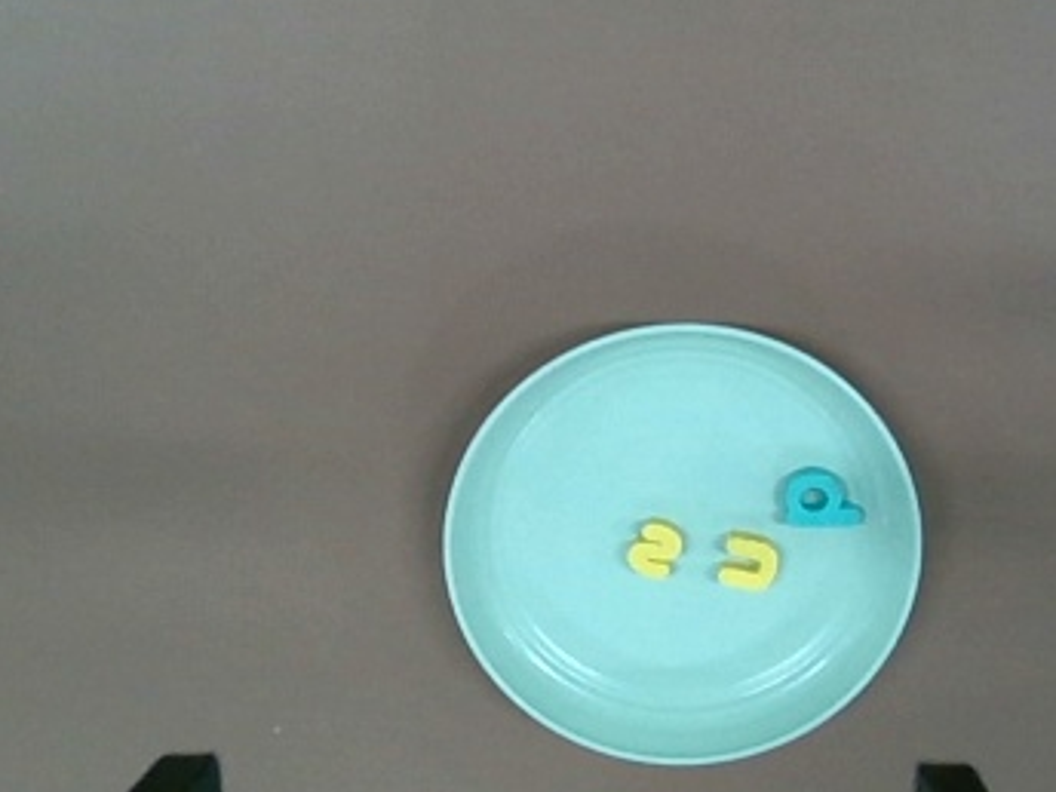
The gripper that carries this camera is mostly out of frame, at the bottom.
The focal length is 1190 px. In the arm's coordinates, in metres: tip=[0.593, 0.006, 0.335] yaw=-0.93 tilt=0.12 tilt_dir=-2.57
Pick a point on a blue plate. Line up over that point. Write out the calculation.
Blue plate: at (689, 523)
Spot straight below the gripper: (629, 315)
Error right in the image ≈ 0.024 m
Error up in the image ≈ -0.092 m
Image right, in the arm's axes = (cos(yaw), sin(yaw)) = (cos(-0.93), sin(-0.93)) = (0.598, -0.802)
Image up, in the arm's axes = (-sin(yaw), cos(yaw)) = (0.802, 0.598)
Move = error right × image right + error up × image up = 0.024 × (0.598, -0.802) + (-0.092) × (0.802, 0.598) = (-0.059, -0.074) m
Goal = tip + move = (0.593, 0.006) + (-0.059, -0.074) = (0.534, -0.068) m
Length of the move = √((-0.059)² + (-0.074)²) = 0.095 m
Lined up already (within 0.02 m)? 0.095 ≥ 0.02, so no
